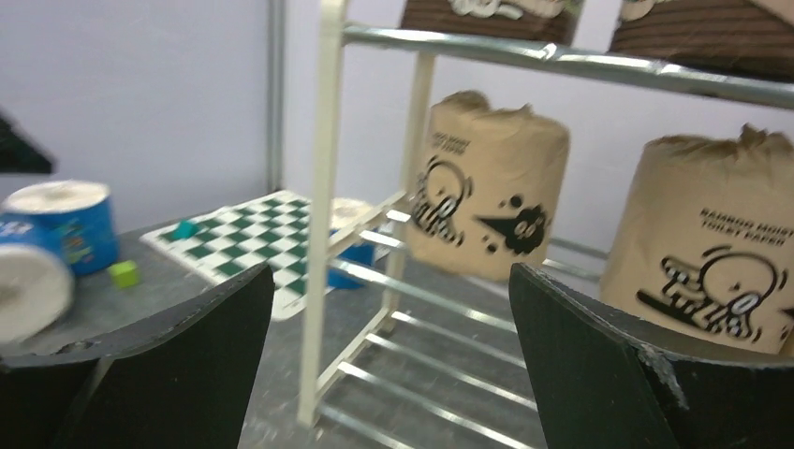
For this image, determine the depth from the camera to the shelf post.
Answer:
~28.6cm
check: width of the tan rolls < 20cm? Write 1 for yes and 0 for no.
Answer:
1
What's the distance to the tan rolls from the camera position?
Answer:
~26.8cm
